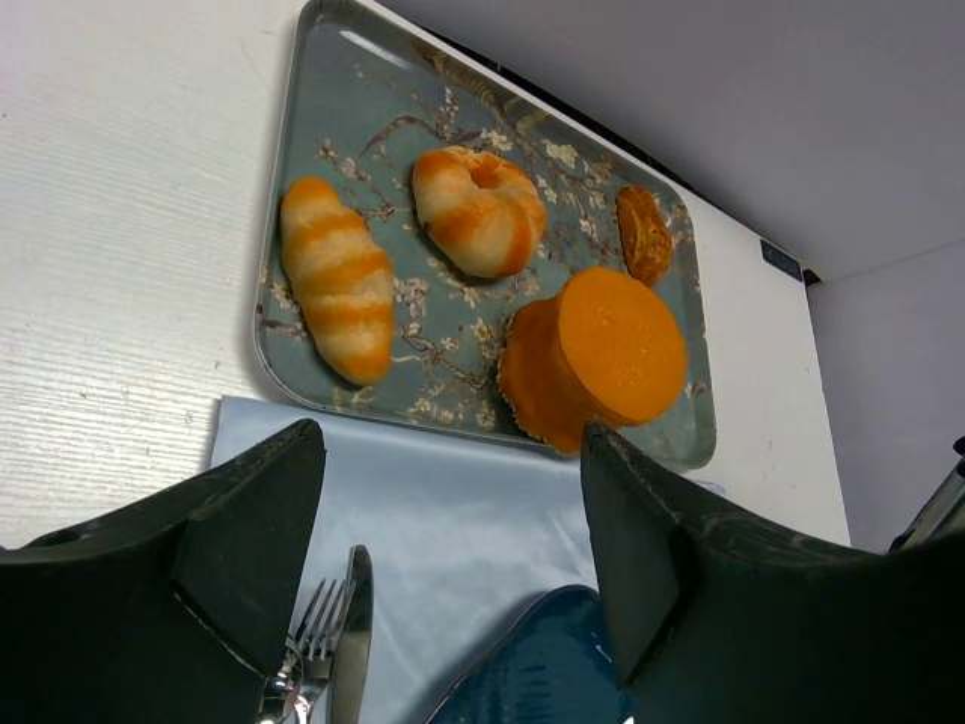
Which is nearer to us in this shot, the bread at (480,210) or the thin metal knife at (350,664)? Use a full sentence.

Between the bread at (480,210) and the thin metal knife at (350,664), the one that comes first in depth is the thin metal knife.

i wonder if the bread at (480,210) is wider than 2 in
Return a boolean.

true

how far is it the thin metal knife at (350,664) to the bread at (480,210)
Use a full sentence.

Taking depth into account, the thin metal knife at (350,664) and the bread at (480,210) are 11.6 in apart.

